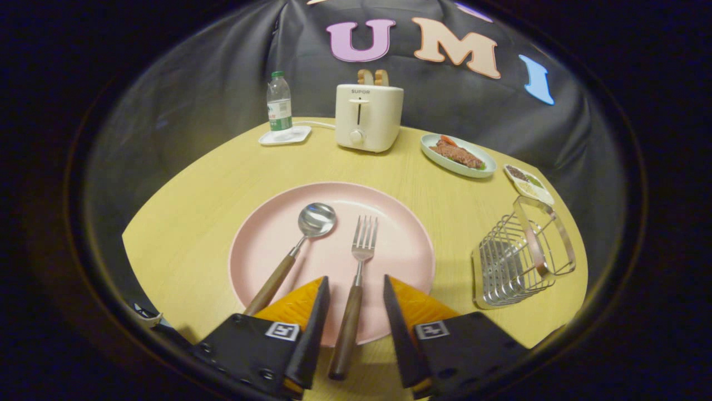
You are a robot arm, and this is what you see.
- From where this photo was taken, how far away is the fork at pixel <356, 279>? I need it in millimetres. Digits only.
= 156
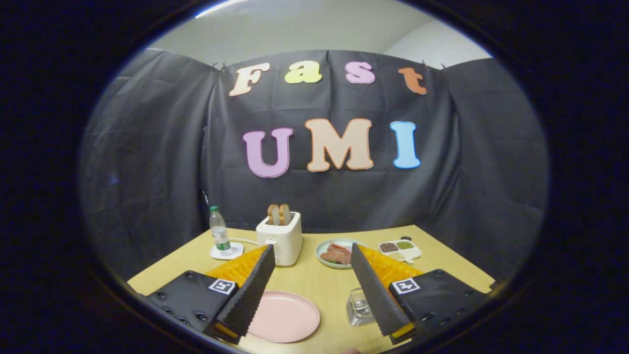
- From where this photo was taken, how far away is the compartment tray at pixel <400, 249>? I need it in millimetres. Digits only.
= 518
